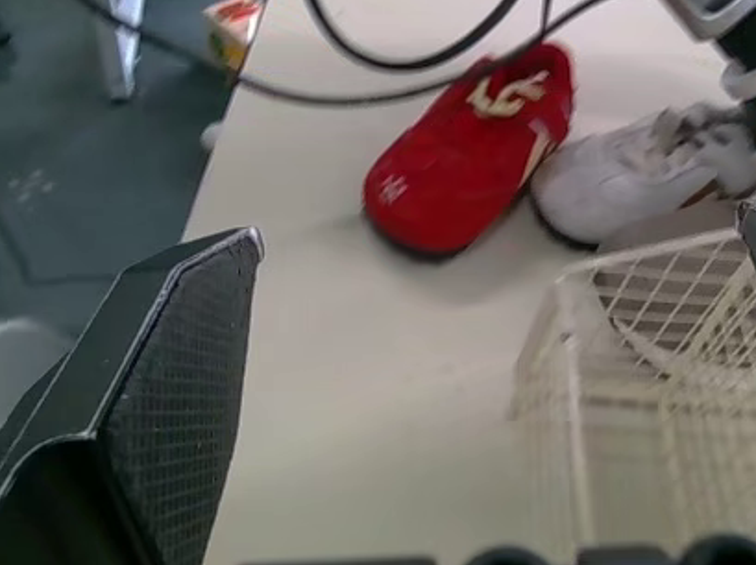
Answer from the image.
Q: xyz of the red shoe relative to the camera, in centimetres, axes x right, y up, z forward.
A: [0.1, 2.6, 37.3]
